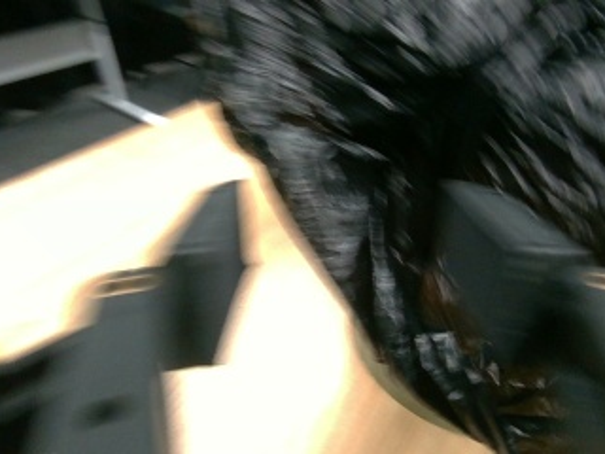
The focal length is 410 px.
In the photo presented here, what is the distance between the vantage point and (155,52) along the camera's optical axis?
2190mm

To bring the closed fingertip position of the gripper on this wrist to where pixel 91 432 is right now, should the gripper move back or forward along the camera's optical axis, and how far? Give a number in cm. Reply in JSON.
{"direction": "back", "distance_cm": 6.0}

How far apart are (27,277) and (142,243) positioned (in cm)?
8.4

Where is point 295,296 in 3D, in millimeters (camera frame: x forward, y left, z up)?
(299, 4, -50)

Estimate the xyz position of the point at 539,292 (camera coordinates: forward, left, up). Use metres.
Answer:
(0.082, -0.049, -0.013)

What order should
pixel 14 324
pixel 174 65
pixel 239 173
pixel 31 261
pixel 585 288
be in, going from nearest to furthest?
pixel 585 288
pixel 14 324
pixel 31 261
pixel 239 173
pixel 174 65

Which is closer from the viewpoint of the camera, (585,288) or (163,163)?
(585,288)

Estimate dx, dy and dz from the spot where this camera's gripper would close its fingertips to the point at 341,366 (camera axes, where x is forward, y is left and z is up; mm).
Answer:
(148, -15, -91)

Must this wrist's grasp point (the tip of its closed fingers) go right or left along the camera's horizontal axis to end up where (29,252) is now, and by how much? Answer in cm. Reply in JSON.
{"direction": "left", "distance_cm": 22.8}

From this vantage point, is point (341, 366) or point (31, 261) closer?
point (341, 366)

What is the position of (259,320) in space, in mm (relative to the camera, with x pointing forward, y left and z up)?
(283, 29, -64)

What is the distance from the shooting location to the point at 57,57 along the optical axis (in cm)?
177.0

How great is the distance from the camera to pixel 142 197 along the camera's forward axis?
1.287 ft

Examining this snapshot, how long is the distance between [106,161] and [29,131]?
171.6 cm

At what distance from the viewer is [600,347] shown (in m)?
0.07

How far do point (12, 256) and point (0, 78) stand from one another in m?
1.71

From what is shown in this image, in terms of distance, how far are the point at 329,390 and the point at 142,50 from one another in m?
2.30

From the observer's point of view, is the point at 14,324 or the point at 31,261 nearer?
the point at 14,324

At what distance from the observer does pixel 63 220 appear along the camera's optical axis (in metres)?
0.37

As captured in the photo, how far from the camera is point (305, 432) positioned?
0.23 m

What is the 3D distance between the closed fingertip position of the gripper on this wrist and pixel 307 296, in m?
0.20

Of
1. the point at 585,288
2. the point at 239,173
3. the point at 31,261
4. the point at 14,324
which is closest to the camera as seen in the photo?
the point at 585,288

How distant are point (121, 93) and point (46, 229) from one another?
1847 millimetres

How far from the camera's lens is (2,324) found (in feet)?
0.93

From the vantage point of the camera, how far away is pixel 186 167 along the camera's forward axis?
1.420ft

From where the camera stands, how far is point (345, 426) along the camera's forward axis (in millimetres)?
226

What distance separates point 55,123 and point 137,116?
35.9 cm
